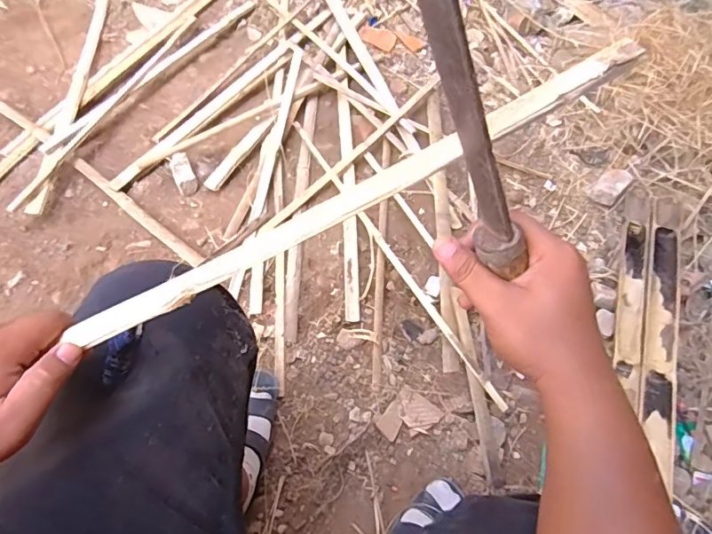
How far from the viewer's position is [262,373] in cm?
84.1

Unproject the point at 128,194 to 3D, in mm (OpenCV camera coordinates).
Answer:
(-470, -149, 1025)

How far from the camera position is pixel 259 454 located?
74.1 cm

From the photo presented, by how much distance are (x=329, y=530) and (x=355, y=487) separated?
0.072 metres

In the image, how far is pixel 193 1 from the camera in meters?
1.419

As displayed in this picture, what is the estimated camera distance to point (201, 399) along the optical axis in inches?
17.07

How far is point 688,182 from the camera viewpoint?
1.205 metres

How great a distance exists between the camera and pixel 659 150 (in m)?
1.239

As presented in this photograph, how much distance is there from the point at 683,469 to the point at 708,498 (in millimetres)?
51

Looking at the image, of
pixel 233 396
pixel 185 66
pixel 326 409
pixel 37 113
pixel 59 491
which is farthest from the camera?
pixel 185 66

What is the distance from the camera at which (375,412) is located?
850mm

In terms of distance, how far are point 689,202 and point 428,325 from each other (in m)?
0.722

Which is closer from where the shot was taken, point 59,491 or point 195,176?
point 59,491

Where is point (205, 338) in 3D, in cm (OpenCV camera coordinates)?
(-13.3, 6.3, 44.0)

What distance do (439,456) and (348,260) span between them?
0.411 m

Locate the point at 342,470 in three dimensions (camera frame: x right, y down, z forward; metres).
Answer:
(-0.022, 0.327, 0.798)

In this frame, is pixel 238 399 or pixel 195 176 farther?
pixel 195 176

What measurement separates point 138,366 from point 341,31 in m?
1.218

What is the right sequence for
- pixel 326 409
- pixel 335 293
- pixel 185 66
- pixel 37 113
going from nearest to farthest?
pixel 326 409 → pixel 335 293 → pixel 37 113 → pixel 185 66

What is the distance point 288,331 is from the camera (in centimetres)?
92.2

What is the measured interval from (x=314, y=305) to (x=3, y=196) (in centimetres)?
67.7

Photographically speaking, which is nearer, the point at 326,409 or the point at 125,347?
the point at 125,347

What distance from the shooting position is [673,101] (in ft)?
4.097
